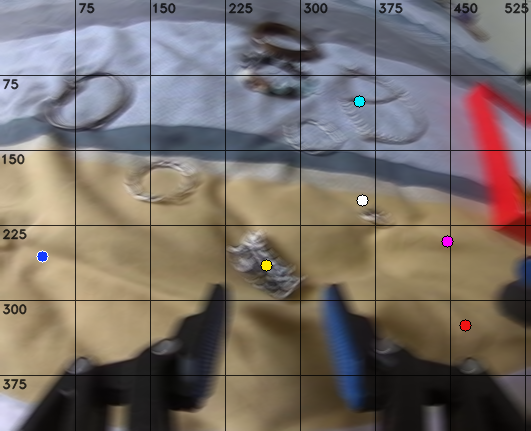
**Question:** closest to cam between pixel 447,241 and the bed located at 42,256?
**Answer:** The bed located at 42,256.

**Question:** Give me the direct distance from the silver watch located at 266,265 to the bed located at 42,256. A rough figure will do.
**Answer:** 131 mm.

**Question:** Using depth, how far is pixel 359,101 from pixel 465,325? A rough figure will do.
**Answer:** 215 mm.

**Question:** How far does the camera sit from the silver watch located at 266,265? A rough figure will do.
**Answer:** 155 mm.

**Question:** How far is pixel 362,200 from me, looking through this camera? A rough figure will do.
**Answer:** 196 mm.

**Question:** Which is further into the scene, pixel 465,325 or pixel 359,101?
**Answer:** Pixel 359,101.

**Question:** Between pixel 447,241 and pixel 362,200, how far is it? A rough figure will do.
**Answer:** 78 mm.

